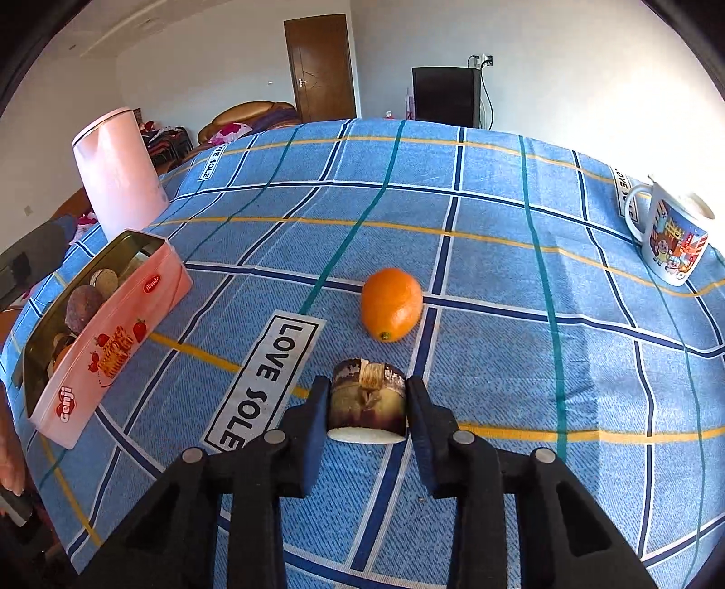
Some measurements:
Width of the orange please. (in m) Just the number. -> 0.032
